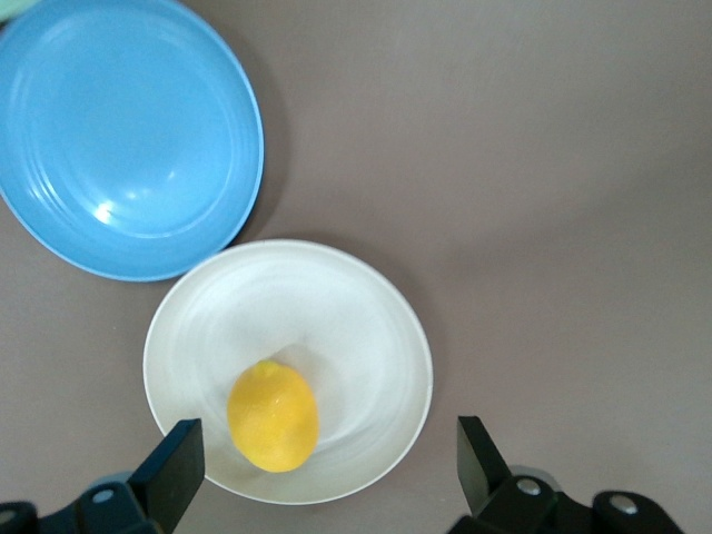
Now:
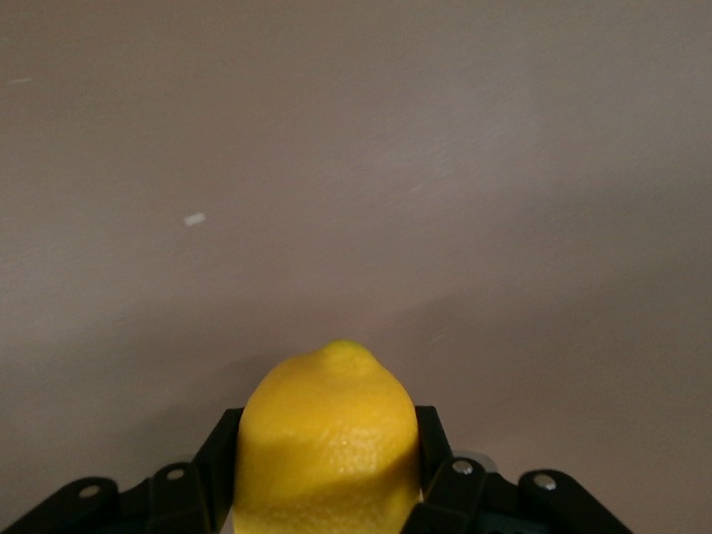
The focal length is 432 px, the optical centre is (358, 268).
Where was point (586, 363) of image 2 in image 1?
out of view
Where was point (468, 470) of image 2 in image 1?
on the gripper
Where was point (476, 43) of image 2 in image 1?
out of view
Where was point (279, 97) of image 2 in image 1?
out of view
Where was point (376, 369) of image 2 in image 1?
moved
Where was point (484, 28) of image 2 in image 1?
out of view
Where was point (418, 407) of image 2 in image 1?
on the gripper
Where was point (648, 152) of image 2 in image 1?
out of view
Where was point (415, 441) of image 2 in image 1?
on the gripper
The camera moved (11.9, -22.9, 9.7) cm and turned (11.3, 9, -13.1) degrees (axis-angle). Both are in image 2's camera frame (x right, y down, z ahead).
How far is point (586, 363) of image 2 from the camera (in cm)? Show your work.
In image 1: out of view, so can't triangulate
Estimated depth ≈ 24.7 cm
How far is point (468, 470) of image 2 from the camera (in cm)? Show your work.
In image 1: it moves with the camera, so can't triangulate
Estimated depth ≈ 11.1 cm
